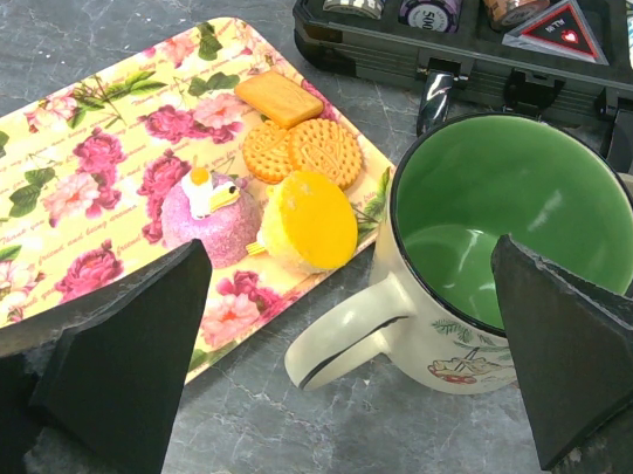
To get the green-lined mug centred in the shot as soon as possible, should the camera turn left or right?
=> right
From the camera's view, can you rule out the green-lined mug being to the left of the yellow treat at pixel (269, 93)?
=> yes
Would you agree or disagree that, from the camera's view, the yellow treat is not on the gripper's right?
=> agree
